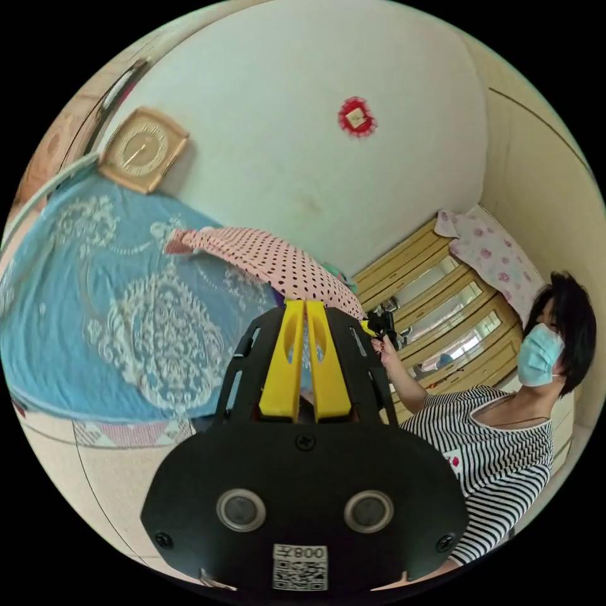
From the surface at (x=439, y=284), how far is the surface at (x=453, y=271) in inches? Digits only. 9.2
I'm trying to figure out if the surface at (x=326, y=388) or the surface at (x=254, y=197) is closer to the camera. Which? surface at (x=326, y=388)
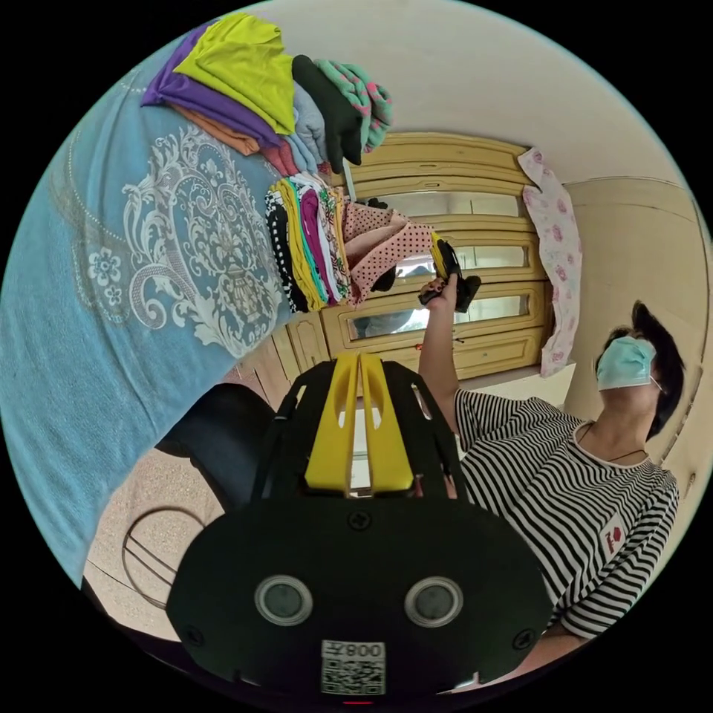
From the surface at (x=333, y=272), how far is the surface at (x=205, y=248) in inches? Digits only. 13.6
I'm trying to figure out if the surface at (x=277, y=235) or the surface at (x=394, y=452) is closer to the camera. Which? surface at (x=394, y=452)
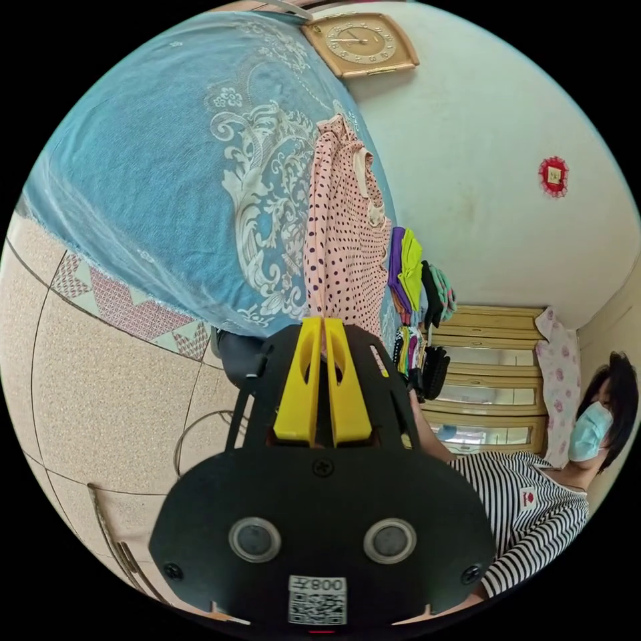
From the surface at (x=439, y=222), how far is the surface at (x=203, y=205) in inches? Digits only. 54.1
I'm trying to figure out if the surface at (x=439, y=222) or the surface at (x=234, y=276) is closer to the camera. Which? surface at (x=234, y=276)
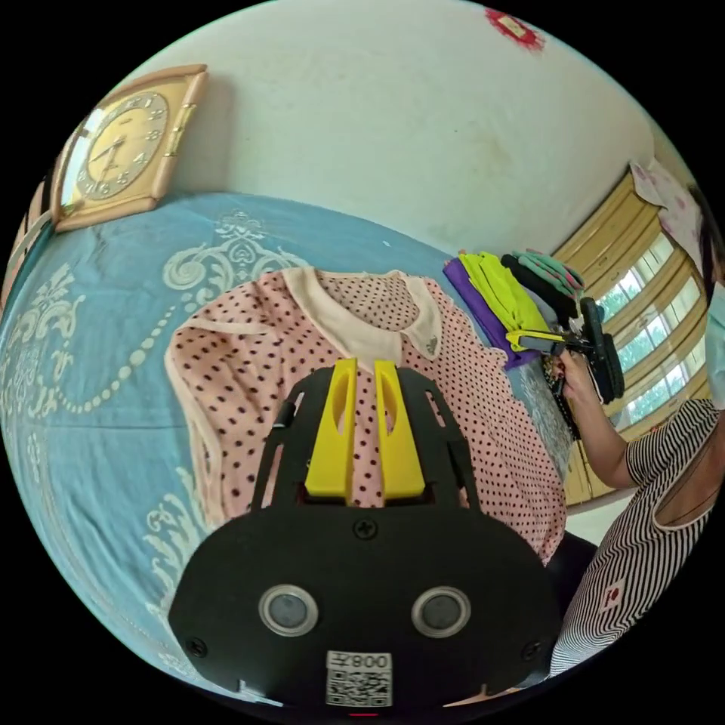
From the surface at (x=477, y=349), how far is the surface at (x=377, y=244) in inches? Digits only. 14.4
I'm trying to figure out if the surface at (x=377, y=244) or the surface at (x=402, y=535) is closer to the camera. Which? surface at (x=402, y=535)
